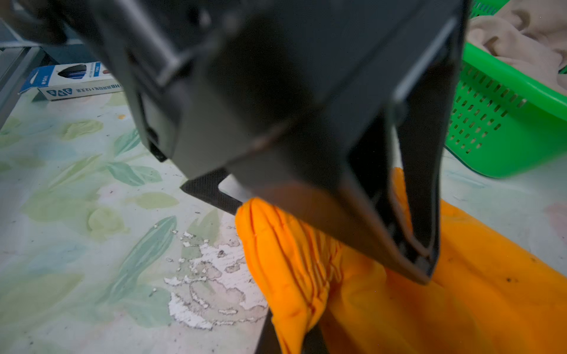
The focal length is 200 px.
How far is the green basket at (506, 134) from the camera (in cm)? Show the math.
Actual size: about 10.3 cm
Edges: (499, 177), (521, 73)
Size in the image = sqrt((521 - 499)^2 + (177 - 73)^2) = 106 px
Distance from the camera = focal length * actual size / size in the image = 200 * 10.3 / 106 = 19.4 cm
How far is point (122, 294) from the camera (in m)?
0.138
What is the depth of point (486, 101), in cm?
19.1
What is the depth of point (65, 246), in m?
0.152
